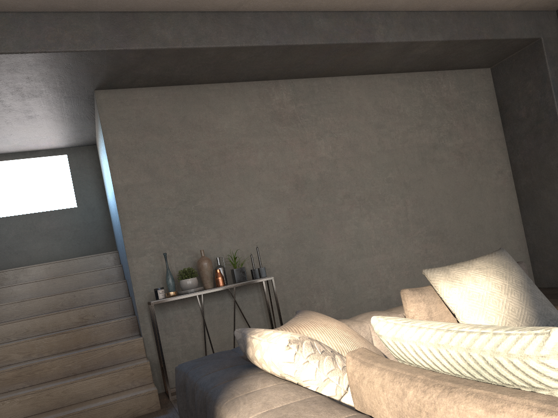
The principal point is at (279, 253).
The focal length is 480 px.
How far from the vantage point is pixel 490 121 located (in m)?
5.83

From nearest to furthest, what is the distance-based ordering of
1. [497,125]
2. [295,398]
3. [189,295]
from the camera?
1. [295,398]
2. [189,295]
3. [497,125]

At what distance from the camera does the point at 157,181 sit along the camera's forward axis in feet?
14.5

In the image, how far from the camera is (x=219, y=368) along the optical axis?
1.83 meters

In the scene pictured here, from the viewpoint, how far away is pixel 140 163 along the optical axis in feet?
14.3

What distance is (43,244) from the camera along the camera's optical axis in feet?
18.2

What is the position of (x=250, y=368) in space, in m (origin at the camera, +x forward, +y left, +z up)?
(1.72, 0.10, -0.41)

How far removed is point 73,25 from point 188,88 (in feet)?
3.99

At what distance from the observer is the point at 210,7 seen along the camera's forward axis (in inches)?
153

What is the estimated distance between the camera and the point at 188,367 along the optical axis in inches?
80.7

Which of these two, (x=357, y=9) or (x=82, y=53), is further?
(x=357, y=9)

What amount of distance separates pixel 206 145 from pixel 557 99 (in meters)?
3.81

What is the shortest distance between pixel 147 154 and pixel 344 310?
8.07 ft

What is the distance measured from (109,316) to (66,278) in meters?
0.81

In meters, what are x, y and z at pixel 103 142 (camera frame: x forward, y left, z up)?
(4.43, 1.62, 1.01)

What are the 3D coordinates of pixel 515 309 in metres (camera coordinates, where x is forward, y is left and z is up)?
(2.21, -1.09, -0.26)

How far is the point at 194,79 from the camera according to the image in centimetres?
447

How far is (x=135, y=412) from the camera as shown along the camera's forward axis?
363 cm

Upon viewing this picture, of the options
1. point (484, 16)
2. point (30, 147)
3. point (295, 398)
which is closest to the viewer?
point (295, 398)

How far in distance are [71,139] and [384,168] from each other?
3529 millimetres

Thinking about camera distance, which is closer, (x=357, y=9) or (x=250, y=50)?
(x=250, y=50)

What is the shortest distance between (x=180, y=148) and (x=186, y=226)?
730mm

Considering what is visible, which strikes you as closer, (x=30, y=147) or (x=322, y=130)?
(x=322, y=130)
